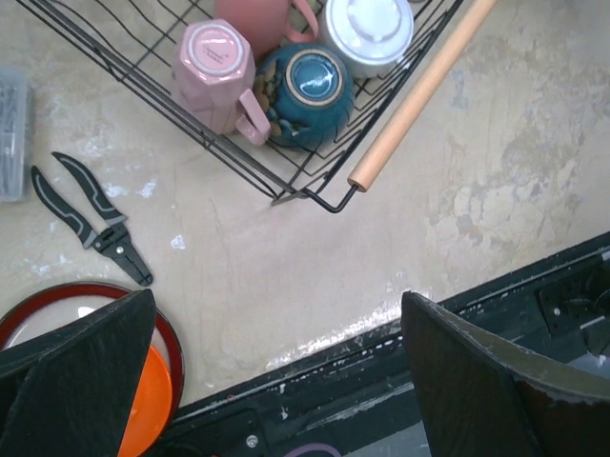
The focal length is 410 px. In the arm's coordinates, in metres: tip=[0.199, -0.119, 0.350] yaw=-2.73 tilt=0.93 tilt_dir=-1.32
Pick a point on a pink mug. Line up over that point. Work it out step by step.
Pink mug: pixel (267, 30)
Going straight down, the gripper lands at: (228, 272)
Error right in the picture ≈ 0.030 m
Error up in the picture ≈ 0.250 m
Picture right, in the arm's axes = (cos(yaw), sin(yaw)) = (cos(-2.73), sin(-2.73)) = (-0.916, -0.400)
Picture up, in the arm's axes = (-sin(yaw), cos(yaw)) = (0.400, -0.916)
Move = error right × picture right + error up × picture up = 0.030 × (-0.916, -0.400) + 0.250 × (0.400, -0.916) = (0.073, -0.241) m
Target = tip + move = (0.199, -0.119) + (0.073, -0.241) = (0.272, -0.360) m
Distance to move = √(0.073² + (-0.241)²) = 0.252 m
Already lined up (within 0.02 m)? 0.252 ≥ 0.02, so no
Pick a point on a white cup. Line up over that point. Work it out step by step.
White cup: pixel (366, 26)
Going straight down, the gripper lands at: (228, 272)
Error right in the picture ≈ 0.141 m
Error up in the picture ≈ 0.273 m
Picture right, in the arm's axes = (cos(yaw), sin(yaw)) = (cos(-2.73), sin(-2.73)) = (-0.916, -0.400)
Picture up, in the arm's axes = (-sin(yaw), cos(yaw)) = (0.400, -0.916)
Move = error right × picture right + error up × picture up = 0.141 × (-0.916, -0.400) + 0.273 × (0.400, -0.916) = (-0.020, -0.306) m
Target = tip + move = (0.199, -0.119) + (-0.020, -0.306) = (0.179, -0.425) m
Distance to move = √((-0.020)² + (-0.306)²) = 0.307 m
Already lined up (within 0.02 m)? 0.307 ≥ 0.02, so no
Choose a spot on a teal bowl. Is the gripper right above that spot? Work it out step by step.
Teal bowl: pixel (304, 81)
Going straight down, the gripper lands at: (228, 272)
Error right in the picture ≈ 0.068 m
Error up in the picture ≈ 0.196 m
Picture right, in the arm's axes = (cos(yaw), sin(yaw)) = (cos(-2.73), sin(-2.73)) = (-0.916, -0.400)
Picture up, in the arm's axes = (-sin(yaw), cos(yaw)) = (0.400, -0.916)
Move = error right × picture right + error up × picture up = 0.068 × (-0.916, -0.400) + 0.196 × (0.400, -0.916) = (0.016, -0.207) m
Target = tip + move = (0.199, -0.119) + (0.016, -0.207) = (0.215, -0.326) m
Distance to move = √(0.016² + (-0.207)²) = 0.208 m
Lined up (within 0.02 m)? 0.208 ≥ 0.02, so no
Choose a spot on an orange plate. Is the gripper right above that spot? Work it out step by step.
Orange plate: pixel (150, 413)
Going straight down, the gripper lands at: (228, 272)
Error right in the picture ≈ -0.082 m
Error up in the picture ≈ -0.152 m
Picture right, in the arm's axes = (cos(yaw), sin(yaw)) = (cos(-2.73), sin(-2.73)) = (-0.916, -0.400)
Picture up, in the arm's axes = (-sin(yaw), cos(yaw)) = (0.400, -0.916)
Move = error right × picture right + error up × picture up = -0.082 × (-0.916, -0.400) + (-0.152) × (0.400, -0.916) = (0.014, 0.172) m
Target = tip + move = (0.199, -0.119) + (0.014, 0.172) = (0.213, 0.053) m
Distance to move = √(0.014² + 0.172²) = 0.173 m
Lined up (within 0.02 m)? 0.173 ≥ 0.02, so no
